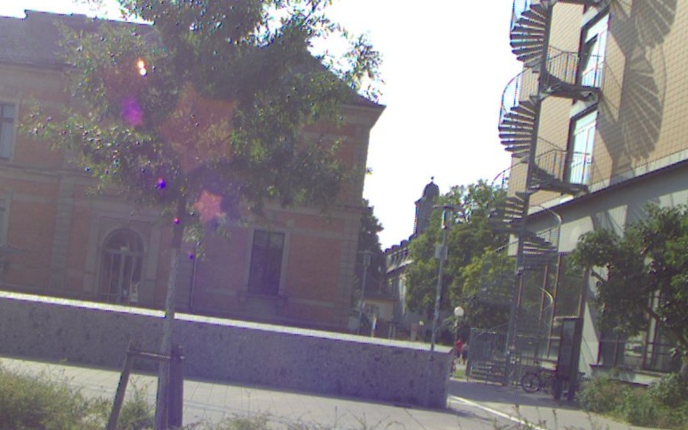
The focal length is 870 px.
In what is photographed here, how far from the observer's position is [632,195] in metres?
32.4

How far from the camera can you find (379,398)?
765 inches

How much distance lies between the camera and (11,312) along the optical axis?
1981 centimetres

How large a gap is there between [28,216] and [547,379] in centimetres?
2298

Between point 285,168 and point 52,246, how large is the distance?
30811 mm

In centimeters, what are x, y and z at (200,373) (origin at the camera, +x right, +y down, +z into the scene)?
(-327, 347, 1958)

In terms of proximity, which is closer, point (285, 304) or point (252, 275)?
point (285, 304)

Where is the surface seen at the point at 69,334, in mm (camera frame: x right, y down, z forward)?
(-6422, 2636, 19745)

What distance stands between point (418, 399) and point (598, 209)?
58.9 feet

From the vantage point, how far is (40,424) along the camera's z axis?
9.42 m

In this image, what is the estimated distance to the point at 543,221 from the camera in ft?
135

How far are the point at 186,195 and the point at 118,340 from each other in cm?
1165

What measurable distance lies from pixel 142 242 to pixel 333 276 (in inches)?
331

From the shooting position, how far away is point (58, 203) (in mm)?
36653

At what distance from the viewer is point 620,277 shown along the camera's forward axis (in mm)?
26773

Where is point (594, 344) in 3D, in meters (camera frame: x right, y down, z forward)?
(9.02, 4.63, 33.27)

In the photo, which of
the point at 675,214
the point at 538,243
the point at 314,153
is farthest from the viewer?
the point at 538,243

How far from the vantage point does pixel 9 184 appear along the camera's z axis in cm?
3709

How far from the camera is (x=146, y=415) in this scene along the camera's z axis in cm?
1020

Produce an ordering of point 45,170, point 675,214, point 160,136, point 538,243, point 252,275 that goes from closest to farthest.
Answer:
1. point 160,136
2. point 675,214
3. point 538,243
4. point 45,170
5. point 252,275

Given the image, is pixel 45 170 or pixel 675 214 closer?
pixel 675 214

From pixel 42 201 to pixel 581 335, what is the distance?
22754 millimetres

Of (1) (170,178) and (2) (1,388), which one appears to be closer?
(1) (170,178)
